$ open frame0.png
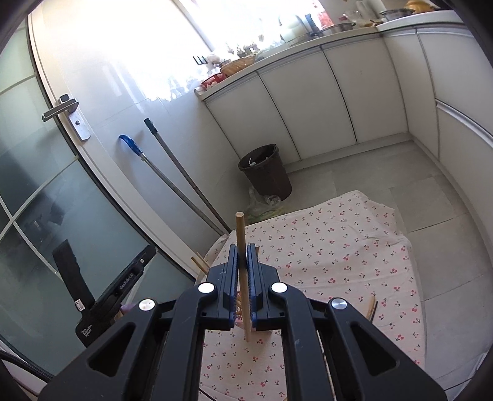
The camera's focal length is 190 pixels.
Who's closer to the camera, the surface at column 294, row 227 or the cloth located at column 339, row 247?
the cloth located at column 339, row 247

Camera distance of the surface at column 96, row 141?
approximately 39.7 cm

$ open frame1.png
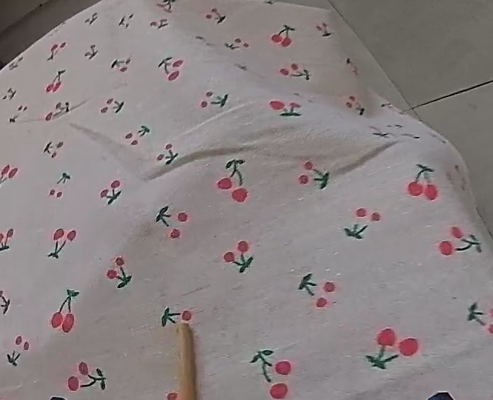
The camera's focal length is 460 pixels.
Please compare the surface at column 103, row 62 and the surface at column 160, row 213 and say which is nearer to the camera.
the surface at column 160, row 213

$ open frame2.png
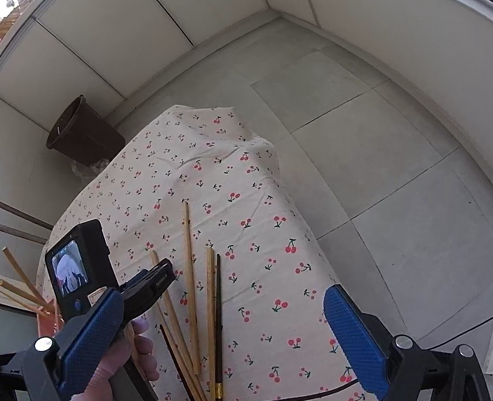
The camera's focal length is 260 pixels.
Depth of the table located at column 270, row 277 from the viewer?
approximately 27.2 cm

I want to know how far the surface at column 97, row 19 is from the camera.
approximately 69.0 cm

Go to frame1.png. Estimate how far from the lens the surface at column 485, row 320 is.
approximately 13.4 cm

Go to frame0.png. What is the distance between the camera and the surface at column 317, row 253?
approximately 45.1 cm

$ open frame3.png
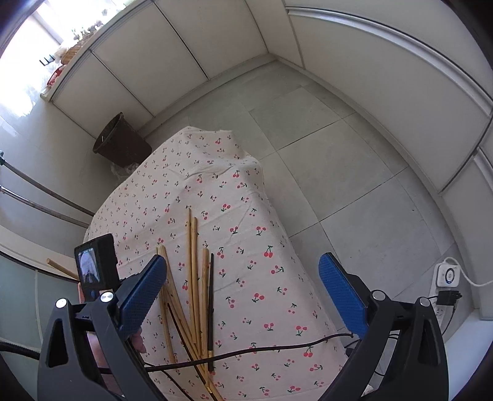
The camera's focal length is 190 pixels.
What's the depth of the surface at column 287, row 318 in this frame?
approximately 20.7 cm

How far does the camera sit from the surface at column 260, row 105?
approximately 78.9 cm

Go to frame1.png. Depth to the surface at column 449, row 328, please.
approximately 13.7 cm

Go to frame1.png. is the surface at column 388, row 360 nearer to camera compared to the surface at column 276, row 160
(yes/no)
yes

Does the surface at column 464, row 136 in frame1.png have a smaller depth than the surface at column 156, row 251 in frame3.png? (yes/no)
no

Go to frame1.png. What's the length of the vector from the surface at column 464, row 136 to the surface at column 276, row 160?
approximately 35.8 cm

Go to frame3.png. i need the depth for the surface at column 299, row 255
approximately 48.3 cm

